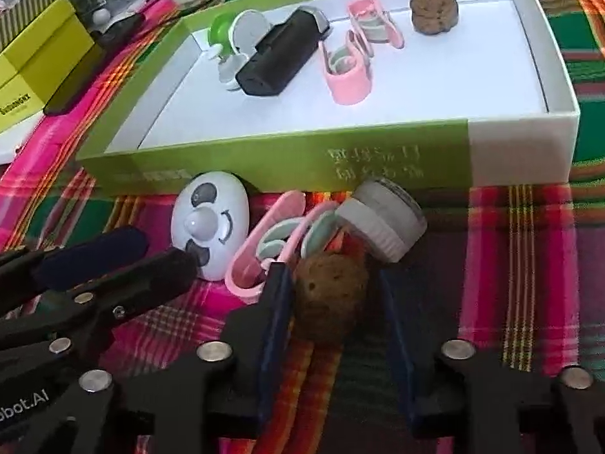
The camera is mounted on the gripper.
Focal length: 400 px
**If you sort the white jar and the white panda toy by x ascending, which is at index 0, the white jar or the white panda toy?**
The white panda toy

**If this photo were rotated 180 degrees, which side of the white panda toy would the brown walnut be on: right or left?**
Left

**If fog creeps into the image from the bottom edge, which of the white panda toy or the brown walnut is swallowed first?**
The brown walnut

